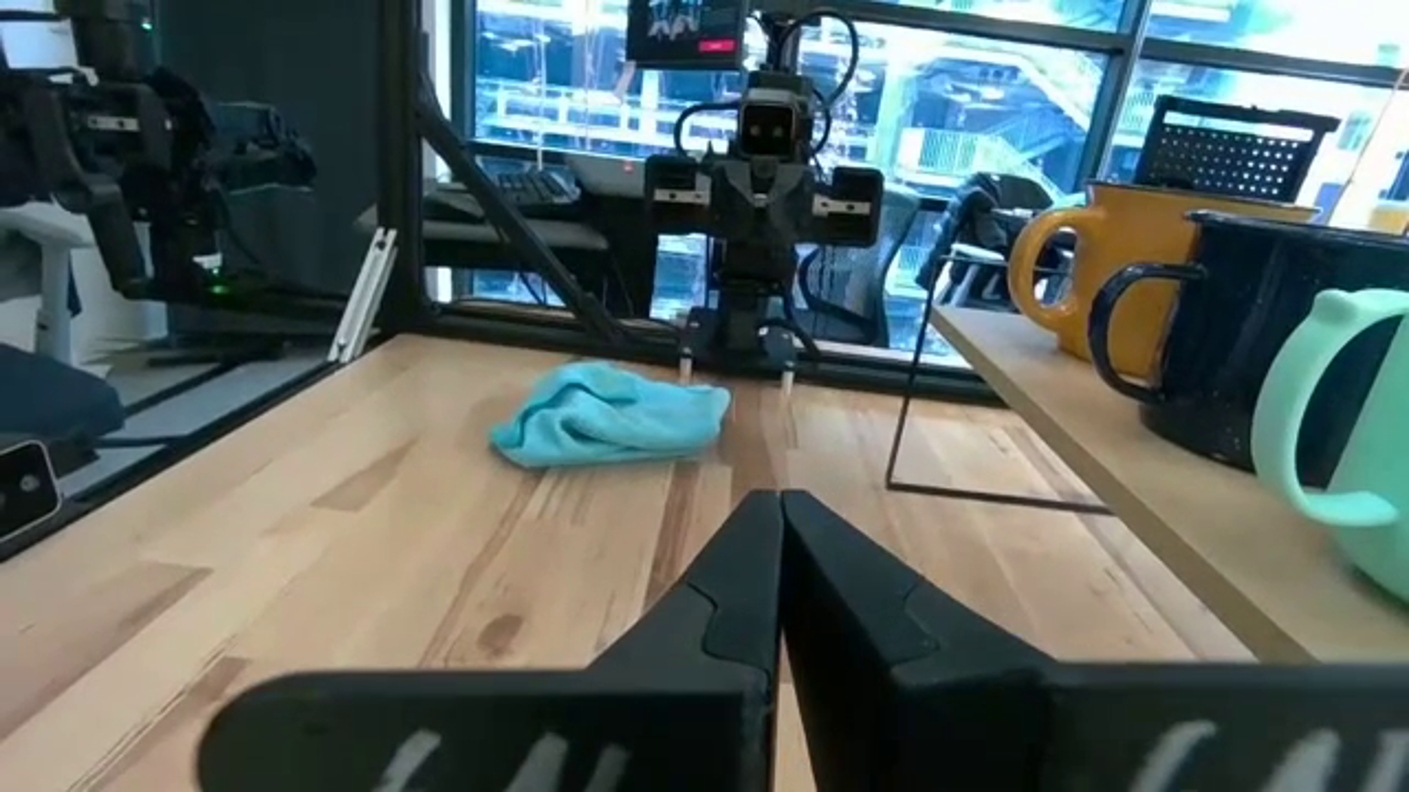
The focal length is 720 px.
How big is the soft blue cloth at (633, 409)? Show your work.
Physical span ~ 17.2 cm
Endpoints: (514, 418), (727, 403)
Span in the image = sqrt((727 - 514)**2 + (418 - 403)**2) = 214 px
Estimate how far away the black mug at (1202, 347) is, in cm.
26.8
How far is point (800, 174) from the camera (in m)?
0.543
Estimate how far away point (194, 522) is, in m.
0.402
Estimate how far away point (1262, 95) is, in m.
3.422
